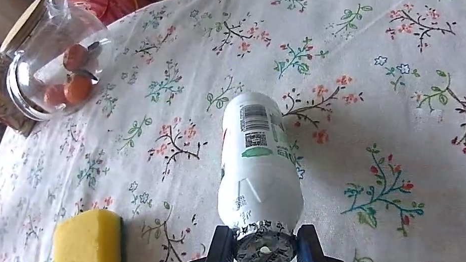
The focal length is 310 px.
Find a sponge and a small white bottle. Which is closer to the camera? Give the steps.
Sponge: pixel (86, 239), depth ~ 19.6 cm
Small white bottle: pixel (259, 187), depth ~ 11.7 cm
Compare the depths: 11.7 < 19.6
Answer: small white bottle
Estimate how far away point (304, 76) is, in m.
0.225
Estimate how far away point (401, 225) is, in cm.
15.7
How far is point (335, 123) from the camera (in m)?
0.199
